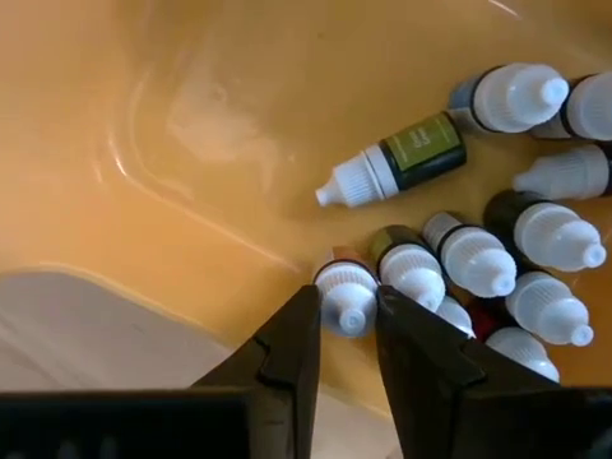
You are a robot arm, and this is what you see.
Measured across, the small white-capped bottle @ 473,255 comes to 1.7 cm.
Measured from the camera, the small white-capped bottle @ 473,255 is 11.4 cm away.
